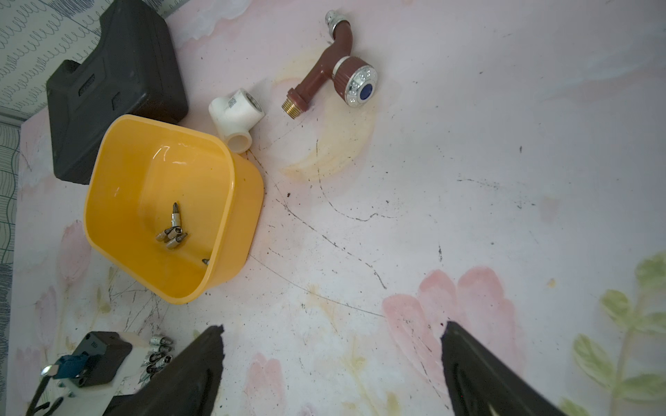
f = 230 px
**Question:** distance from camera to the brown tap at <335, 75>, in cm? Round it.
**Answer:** about 23 centimetres

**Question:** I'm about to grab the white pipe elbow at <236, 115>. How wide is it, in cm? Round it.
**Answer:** about 6 centimetres

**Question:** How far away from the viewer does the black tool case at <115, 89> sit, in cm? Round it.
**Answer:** about 31 centimetres

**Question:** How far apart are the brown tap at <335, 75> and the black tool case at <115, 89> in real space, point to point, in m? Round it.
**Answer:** about 0.31 metres

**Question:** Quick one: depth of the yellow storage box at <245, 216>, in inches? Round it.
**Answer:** about 10 inches

